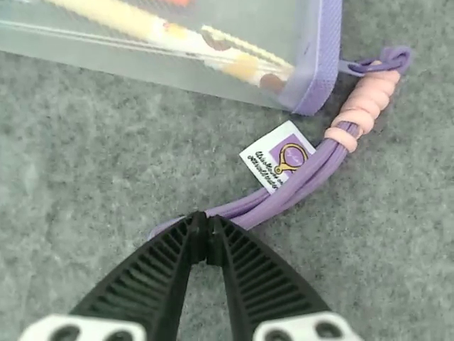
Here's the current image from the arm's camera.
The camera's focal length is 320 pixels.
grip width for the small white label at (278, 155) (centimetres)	2.9
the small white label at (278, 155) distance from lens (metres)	0.144
